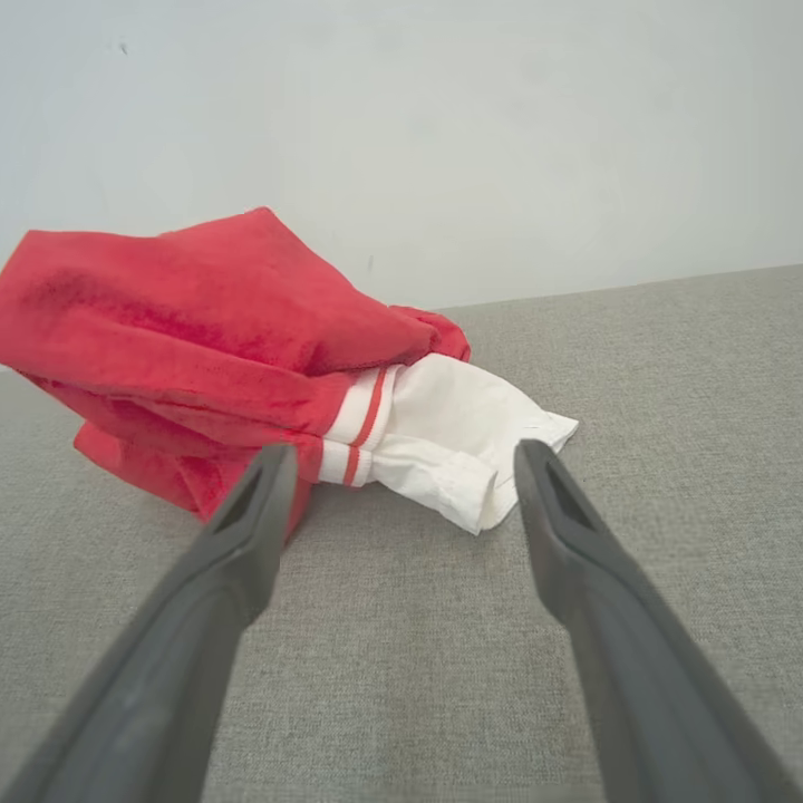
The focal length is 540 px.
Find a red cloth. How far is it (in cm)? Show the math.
Location: (192, 332)
Edges: (23, 239), (329, 427)
Apparent span = sqrt((329 - 23)**2 + (427 - 239)**2) = 359 px
Physical span ~ 12.0 cm
Distance from the camera = focal length * physical span / apparent span = 540 * 12.0 / 359 = 18.1 cm
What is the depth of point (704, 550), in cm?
21.9
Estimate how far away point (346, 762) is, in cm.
18.3
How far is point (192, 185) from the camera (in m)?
0.58
